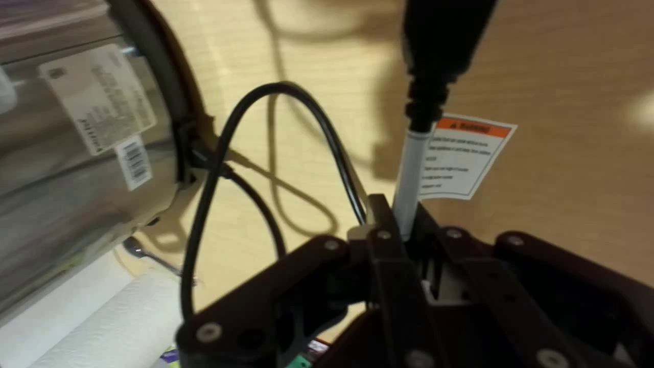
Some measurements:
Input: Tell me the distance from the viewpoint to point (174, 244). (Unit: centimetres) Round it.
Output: Depth: 50 cm.
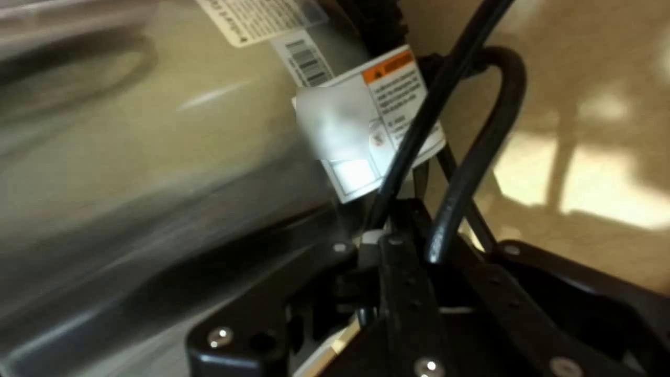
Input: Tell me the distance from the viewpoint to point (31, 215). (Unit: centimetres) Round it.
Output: Depth: 10 cm.
